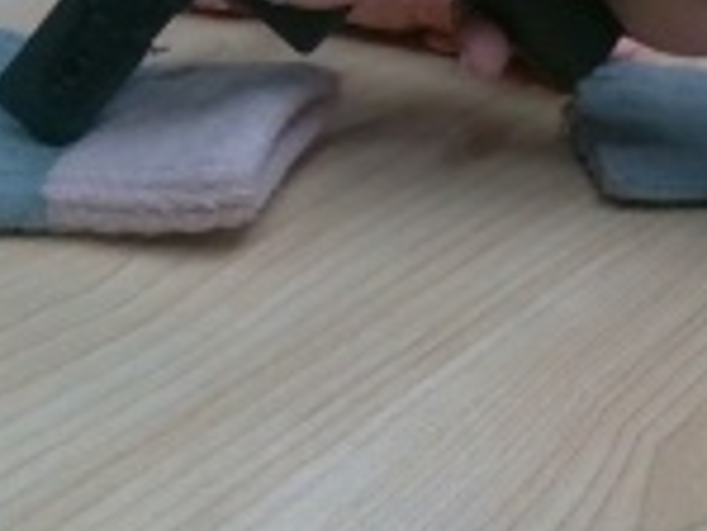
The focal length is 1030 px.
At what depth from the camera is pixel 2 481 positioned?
179mm

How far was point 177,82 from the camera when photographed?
28.8 centimetres

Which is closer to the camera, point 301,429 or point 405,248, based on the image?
point 301,429

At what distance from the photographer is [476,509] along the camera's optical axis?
0.577 ft

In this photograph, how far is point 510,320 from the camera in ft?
0.733

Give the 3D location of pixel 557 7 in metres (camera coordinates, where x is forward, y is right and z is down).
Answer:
(0.259, 0.051, -0.064)

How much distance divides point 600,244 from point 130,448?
126mm

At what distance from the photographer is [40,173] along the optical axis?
0.248m

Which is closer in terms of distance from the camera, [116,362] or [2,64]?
[116,362]

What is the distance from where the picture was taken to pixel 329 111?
295 mm

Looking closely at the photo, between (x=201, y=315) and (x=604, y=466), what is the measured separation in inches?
3.57

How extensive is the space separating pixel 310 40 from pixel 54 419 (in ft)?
0.432

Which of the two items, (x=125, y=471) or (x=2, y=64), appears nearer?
(x=125, y=471)

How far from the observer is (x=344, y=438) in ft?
0.626

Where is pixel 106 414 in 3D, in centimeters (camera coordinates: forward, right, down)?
(19.5, -4.6, 2.8)

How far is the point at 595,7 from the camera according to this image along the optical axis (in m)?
0.257

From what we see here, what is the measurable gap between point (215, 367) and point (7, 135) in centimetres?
10.1
